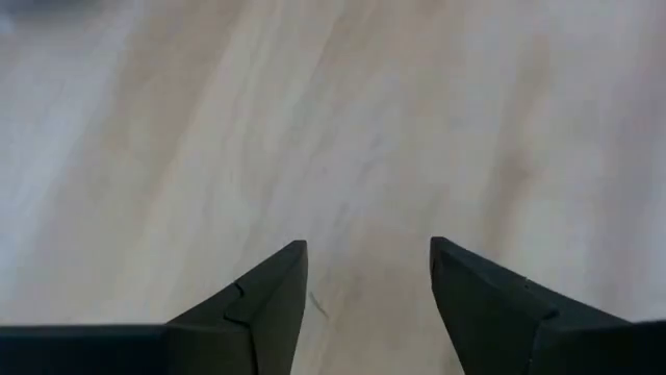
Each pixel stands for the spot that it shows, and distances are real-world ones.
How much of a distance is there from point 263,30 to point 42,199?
0.406ft

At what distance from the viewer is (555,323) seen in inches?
2.20

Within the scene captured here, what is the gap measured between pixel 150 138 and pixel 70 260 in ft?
0.198

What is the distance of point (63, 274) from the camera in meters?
0.137

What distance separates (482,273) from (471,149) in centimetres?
7.9

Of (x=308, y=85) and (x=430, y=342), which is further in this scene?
(x=308, y=85)

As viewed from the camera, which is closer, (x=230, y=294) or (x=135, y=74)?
(x=230, y=294)

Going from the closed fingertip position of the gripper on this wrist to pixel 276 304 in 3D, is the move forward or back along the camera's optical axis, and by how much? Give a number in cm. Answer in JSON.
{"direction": "back", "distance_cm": 3.9}

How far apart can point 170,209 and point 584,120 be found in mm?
182

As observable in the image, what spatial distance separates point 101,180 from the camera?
0.480 ft

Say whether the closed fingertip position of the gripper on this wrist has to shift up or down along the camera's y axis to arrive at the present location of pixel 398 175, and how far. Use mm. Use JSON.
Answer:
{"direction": "up", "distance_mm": 25}

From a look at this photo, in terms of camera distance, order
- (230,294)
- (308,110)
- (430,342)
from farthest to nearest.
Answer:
1. (308,110)
2. (430,342)
3. (230,294)

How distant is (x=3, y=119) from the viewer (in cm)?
15.4

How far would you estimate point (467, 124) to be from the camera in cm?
14.6

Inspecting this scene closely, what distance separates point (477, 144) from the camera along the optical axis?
5.66 inches

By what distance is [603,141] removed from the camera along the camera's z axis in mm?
142

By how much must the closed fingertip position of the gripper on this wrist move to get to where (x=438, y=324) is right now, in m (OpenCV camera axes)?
(0.030, 0.033, 0.020)

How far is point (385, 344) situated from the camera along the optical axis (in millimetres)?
129

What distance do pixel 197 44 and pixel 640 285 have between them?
0.215 meters

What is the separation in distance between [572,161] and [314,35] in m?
0.126

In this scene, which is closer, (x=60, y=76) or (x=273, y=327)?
(x=273, y=327)

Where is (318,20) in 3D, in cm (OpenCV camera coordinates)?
(-0.8, -8.0, 15.8)

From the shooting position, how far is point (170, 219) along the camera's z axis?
5.58 inches

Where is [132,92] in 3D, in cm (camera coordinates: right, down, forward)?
(-9.4, -4.5, 15.4)

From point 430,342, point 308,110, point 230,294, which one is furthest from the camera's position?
point 308,110

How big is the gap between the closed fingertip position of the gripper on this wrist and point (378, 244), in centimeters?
2.8

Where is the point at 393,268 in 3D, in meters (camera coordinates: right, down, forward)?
(0.023, 0.031, 0.135)
